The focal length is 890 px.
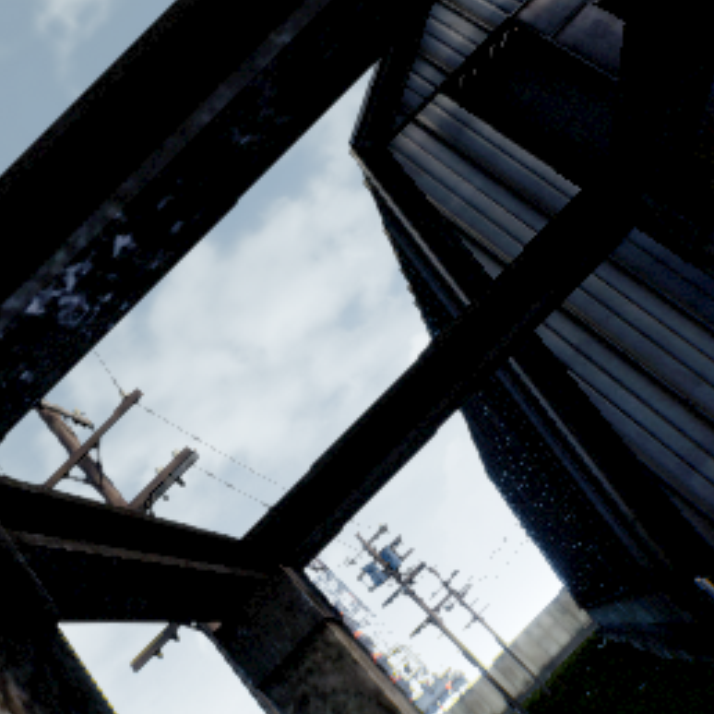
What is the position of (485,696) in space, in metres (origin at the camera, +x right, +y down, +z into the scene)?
(9.37, 26.22, 76.72)

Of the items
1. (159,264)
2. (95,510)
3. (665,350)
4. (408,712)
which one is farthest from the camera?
(665,350)

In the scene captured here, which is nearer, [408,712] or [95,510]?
[95,510]

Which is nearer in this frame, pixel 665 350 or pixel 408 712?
pixel 408 712

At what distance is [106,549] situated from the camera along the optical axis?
1.97 metres

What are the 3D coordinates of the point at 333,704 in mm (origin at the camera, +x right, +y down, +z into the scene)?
(-103, 1090, 3019)

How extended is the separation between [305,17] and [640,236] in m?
17.1

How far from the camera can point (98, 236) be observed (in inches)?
45.0

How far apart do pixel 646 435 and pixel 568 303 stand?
105 inches

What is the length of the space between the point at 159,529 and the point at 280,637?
75 cm

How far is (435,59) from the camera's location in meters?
19.1

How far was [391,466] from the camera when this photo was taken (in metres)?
3.35

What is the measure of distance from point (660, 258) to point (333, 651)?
15.5 meters

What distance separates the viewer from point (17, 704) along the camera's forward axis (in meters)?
1.08

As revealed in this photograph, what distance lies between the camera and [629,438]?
1654 centimetres

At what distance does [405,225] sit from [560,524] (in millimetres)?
16671

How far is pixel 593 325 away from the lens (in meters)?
17.1

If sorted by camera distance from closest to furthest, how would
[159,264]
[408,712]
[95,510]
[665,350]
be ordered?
[159,264], [95,510], [408,712], [665,350]

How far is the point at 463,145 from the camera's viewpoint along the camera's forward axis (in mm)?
18484

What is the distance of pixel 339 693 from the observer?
3.02 meters

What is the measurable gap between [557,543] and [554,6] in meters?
26.0

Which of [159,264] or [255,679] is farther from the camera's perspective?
[255,679]

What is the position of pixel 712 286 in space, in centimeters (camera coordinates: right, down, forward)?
(613, -140, 1694)
